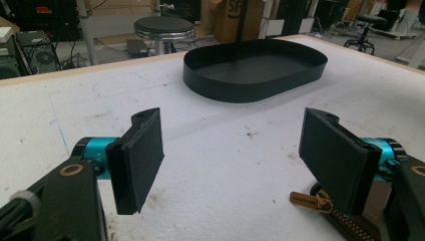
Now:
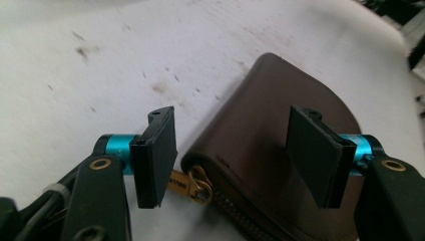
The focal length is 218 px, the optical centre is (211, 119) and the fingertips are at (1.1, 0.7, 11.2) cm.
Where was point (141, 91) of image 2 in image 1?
[281, 157]
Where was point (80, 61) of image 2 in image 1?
[249, 140]
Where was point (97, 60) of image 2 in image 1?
[257, 139]
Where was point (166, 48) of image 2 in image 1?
[293, 134]
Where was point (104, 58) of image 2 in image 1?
[260, 138]
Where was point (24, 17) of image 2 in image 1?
[223, 118]
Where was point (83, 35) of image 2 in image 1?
[249, 126]
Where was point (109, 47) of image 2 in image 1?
[262, 133]
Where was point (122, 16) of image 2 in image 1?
[266, 116]
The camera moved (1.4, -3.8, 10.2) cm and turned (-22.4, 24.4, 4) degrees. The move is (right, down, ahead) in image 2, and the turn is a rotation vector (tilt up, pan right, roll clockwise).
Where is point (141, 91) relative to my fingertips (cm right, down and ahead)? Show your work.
Same point in image 1: (281, 157)
Lens distortion: small
Without the rotation = (281, 157) rotated by (22.4, -24.4, -4) degrees = (184, 68)
Parallax in x = 184 - 141 = 43 px
Pixels from centre = 184 - 211 = -27 px
Depth = (focal length * move right - pixels from centre * move ahead) / parallax = (218 * 1.4 - (-27) * 10.2) / 43 = (305.2 - (-275.4)) / 43 = 580.6 / 43 = 13.5 cm
Right of the camera = (x - centre x) * depth / focal length = (141 - 211) * 13.5 / 218 = -4.3 cm
Down from the camera = (y - centre y) * depth / focal length = (91 - 119) * 13.5 / 218 = -1.7 cm
Offset = (right, down, depth) - fingertips = (-4.3, -1.7, 13.5) - (1.1, 0.7, 11.2) = (-5.4, -2.4, 2.3) cm
Would closing now pinch that exact spot? no
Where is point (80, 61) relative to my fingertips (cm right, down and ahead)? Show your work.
Same point in image 1: (249, 140)
Lens distortion: small
Without the rotation = (249, 140) rotated by (22.4, -24.4, -4) degrees = (151, 52)
Parallax in x = 151 - 80 = 71 px
Pixels from centre = 151 - 211 = -60 px
Depth = (focal length * move right - pixels from centre * move ahead) / parallax = (218 * 1.4 - (-60) * 10.2) / 71 = (305.2 - (-612)) / 71 = 917.2 / 71 = 12.9 cm
Right of the camera = (x - centre x) * depth / focal length = (80 - 211) * 12.9 / 218 = -7.8 cm
Down from the camera = (y - centre y) * depth / focal length = (61 - 119) * 12.9 / 218 = -3.4 cm
Offset = (right, down, depth) - fingertips = (-7.8, -3.4, 12.9) - (1.1, 0.7, 11.2) = (-8.9, -4.1, 1.7) cm
Would closing now pinch that exact spot? no
